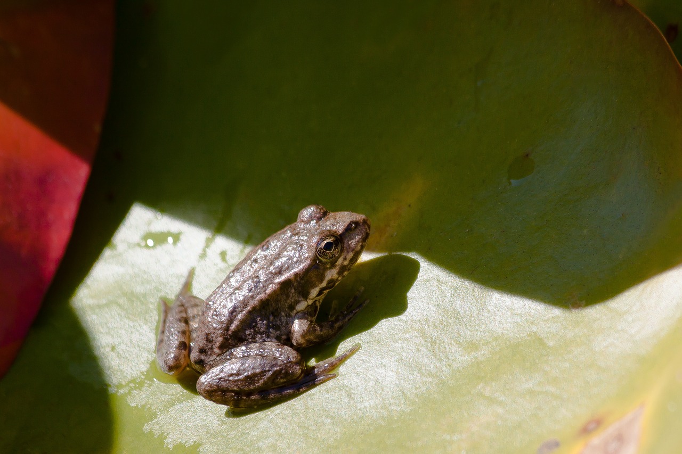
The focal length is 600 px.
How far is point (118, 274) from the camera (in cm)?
10.3
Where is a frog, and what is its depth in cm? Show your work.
Position in the image: (267, 313)
Opposite edges: (197, 381), (367, 220)
Size in pixels = sqrt((367 - 197)**2 + (381 - 220)**2) = 234 px
Real size ~ 3.7 cm
Distance from the camera = focal length * real size / size in pixels = 600 * 3.7 / 234 = 9.5 cm
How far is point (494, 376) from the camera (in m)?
0.07
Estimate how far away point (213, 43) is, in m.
0.10
